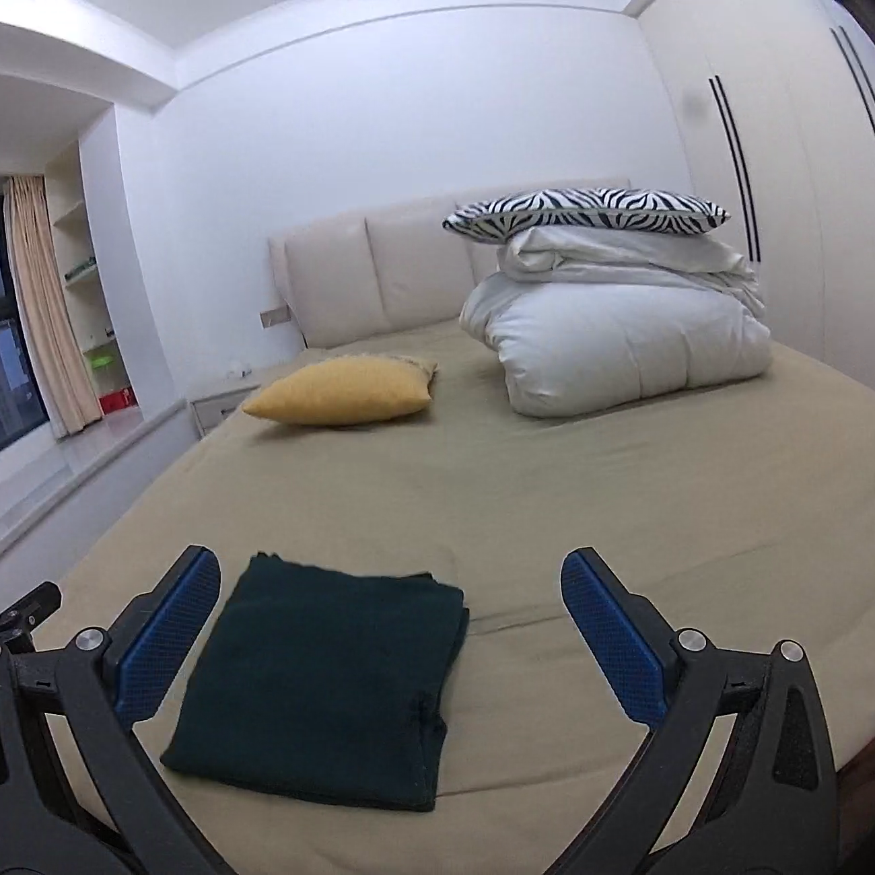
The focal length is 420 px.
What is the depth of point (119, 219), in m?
1.622
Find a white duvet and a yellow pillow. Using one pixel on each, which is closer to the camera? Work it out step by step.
White duvet: pixel (589, 317), depth ≈ 61.1 cm
Yellow pillow: pixel (351, 390), depth ≈ 91.0 cm
Compare the depths: 61.1 < 91.0
Closer: white duvet
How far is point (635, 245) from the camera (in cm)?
64.4
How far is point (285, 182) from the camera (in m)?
1.809
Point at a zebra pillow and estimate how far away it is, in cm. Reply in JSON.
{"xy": [496, 220], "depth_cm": 68.1}
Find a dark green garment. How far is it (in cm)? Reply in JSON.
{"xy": [320, 672], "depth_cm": 36.1}
